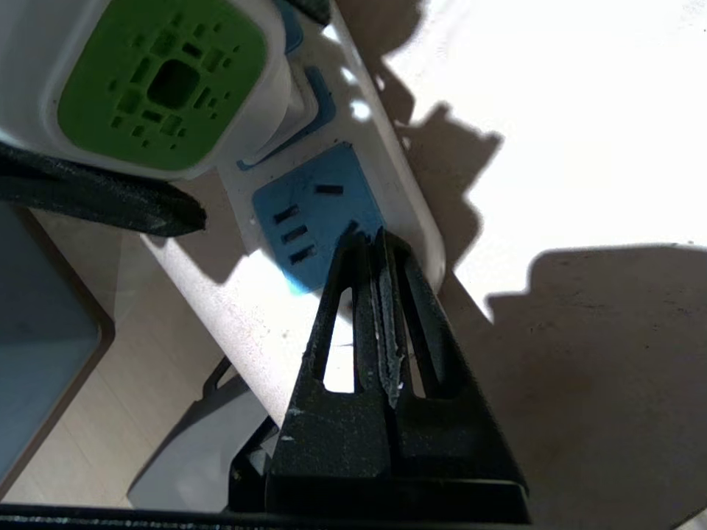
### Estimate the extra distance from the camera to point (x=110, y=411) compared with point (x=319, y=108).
~102.0 cm.

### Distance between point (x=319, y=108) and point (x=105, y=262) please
~120.6 cm.

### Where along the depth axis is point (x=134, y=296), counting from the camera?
~113.2 cm.

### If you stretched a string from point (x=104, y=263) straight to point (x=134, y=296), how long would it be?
~13.5 cm.

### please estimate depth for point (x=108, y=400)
~116.7 cm.

